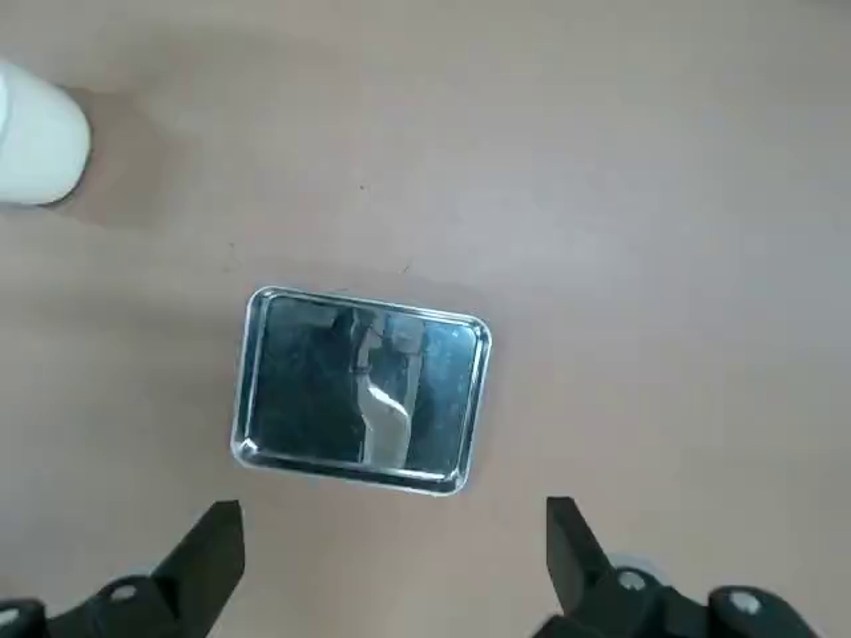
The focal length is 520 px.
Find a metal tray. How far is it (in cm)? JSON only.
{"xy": [359, 388], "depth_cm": 57.5}
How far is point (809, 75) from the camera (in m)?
0.56
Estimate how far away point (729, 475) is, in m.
0.60
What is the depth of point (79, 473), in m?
0.59
